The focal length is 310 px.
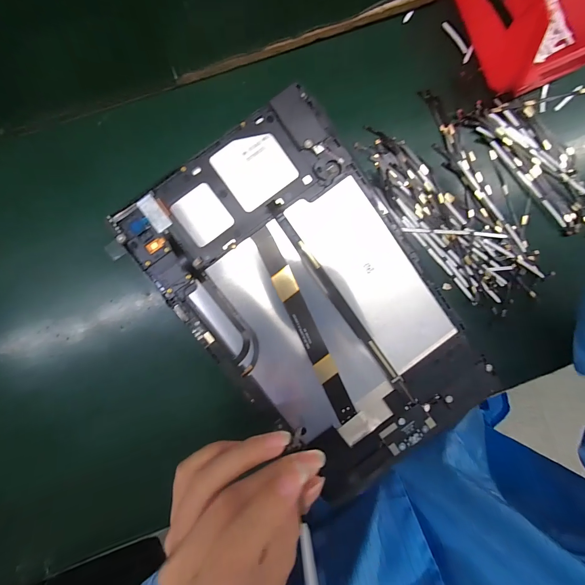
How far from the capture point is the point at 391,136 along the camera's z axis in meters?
0.27

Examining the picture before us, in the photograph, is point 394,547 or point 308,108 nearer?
point 308,108

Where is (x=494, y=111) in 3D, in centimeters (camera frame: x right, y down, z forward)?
(18.1, -16.1, 27.3)

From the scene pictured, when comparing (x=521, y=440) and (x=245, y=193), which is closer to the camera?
(x=245, y=193)

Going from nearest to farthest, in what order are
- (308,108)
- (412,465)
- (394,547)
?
(308,108), (394,547), (412,465)

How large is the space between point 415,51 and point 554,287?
250 mm

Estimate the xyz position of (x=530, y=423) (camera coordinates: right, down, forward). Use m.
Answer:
(0.833, 0.460, 1.071)

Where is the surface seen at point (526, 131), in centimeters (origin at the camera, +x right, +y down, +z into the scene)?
(21.3, -14.6, 27.8)

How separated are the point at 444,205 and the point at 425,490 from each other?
27.0 cm

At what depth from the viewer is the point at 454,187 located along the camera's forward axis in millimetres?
274

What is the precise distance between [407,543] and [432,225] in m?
0.27

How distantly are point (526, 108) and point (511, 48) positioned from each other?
0.06m

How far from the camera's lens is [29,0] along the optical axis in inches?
9.44

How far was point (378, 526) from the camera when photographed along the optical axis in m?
0.27

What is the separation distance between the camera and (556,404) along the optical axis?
98.4cm

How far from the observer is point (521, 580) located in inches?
8.38

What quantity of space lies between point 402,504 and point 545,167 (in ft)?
1.11

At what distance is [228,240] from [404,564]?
11.20 inches

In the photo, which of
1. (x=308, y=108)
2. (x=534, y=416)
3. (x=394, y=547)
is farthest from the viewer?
(x=534, y=416)

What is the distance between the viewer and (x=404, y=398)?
21.2 cm

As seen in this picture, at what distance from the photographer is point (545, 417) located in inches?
40.28

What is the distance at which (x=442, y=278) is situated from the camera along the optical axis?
28.0cm

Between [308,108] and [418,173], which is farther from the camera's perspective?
[418,173]
